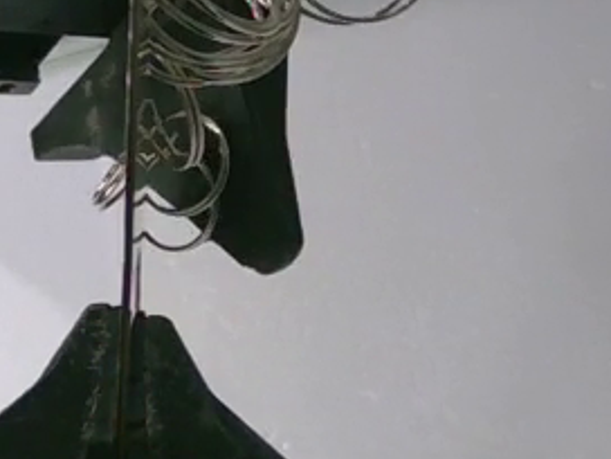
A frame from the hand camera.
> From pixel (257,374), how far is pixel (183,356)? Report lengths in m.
0.726 meters
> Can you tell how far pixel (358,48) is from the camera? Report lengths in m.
0.955 meters
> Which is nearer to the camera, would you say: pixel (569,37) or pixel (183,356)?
Pixel (183,356)
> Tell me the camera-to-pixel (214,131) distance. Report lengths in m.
0.209 meters
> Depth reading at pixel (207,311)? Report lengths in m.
0.862 meters
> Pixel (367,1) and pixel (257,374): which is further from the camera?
Pixel (367,1)
